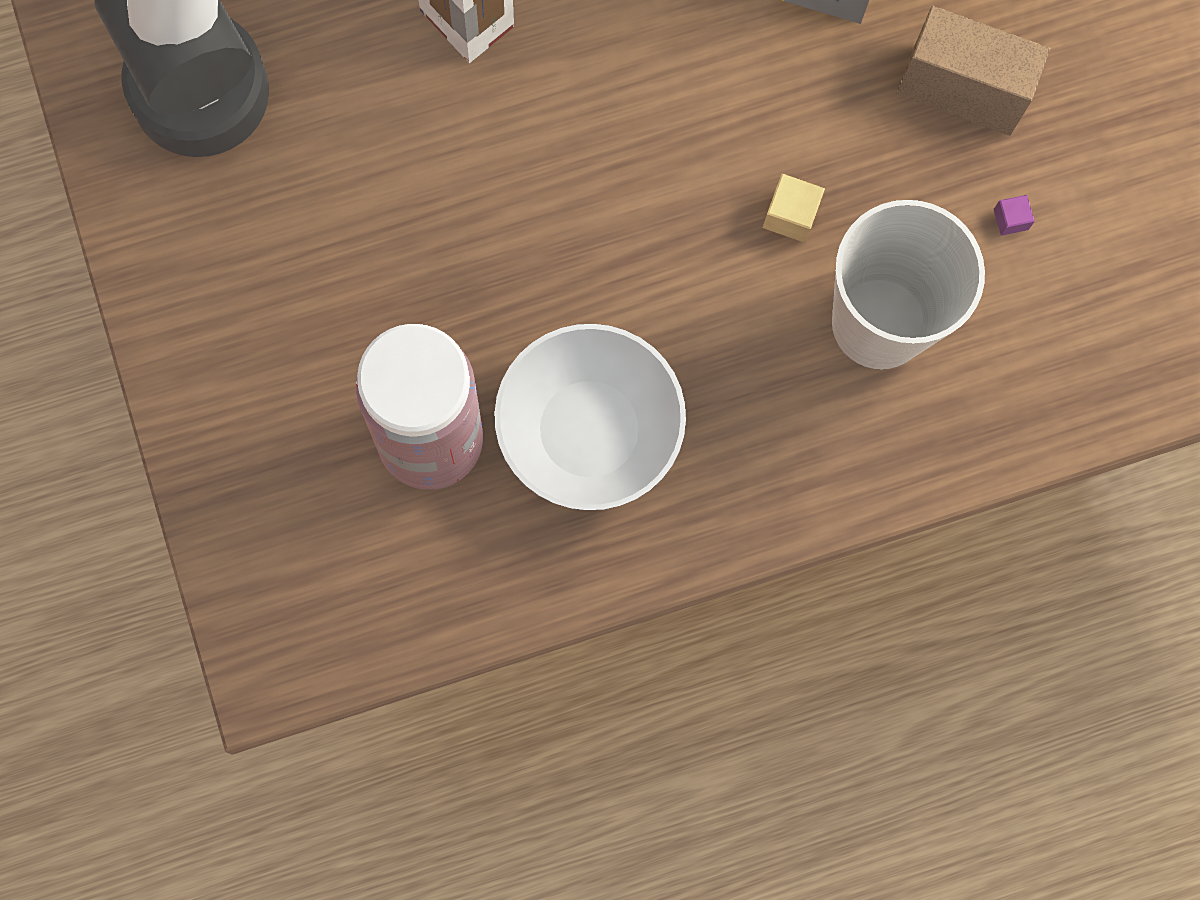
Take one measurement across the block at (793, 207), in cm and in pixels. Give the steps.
Actual size ≈ 3.3 cm
Edges: (784, 234), (802, 181)
Size in pixels = sqrt((802 - 784)^2 + (234 - 181)^2) = 56 px
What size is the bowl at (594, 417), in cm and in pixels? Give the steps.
Actual size ≈ 10.8 cm
Edges: (495, 417), (685, 417)
Size in pixels = 685 - 495 = 190 px
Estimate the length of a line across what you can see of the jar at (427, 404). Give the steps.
Actual size ≈ 5.9 cm
Edges: (364, 418), (476, 395)
Size in pixels = sqrt((476 - 364)^2 + (418 - 395)^2) = 114 px
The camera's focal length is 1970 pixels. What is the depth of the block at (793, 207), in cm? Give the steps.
Distance = focal length * actual size / size in pixels = 1970 * 3.3 / 56 = 116.1 cm
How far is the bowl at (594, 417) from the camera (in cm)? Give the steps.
Distance = focal length * actual size / size in pixels = 1970 * 10.8 / 190 = 112.0 cm
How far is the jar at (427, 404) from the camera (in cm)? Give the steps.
Distance = focal length * actual size / size in pixels = 1970 * 5.9 / 114 = 102.0 cm
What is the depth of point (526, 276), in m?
1.171
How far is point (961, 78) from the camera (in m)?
1.148
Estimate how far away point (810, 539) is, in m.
1.141
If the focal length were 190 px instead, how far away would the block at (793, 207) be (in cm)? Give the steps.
Distance = focal length * actual size / size in pixels = 190 * 3.3 / 56 = 11.2 cm
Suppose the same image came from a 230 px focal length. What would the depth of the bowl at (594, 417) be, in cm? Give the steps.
Distance = focal length * actual size / size in pixels = 230 * 10.8 / 190 = 13.1 cm
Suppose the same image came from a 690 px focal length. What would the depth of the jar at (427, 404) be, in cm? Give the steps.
Distance = focal length * actual size / size in pixels = 690 * 5.9 / 114 = 35.7 cm
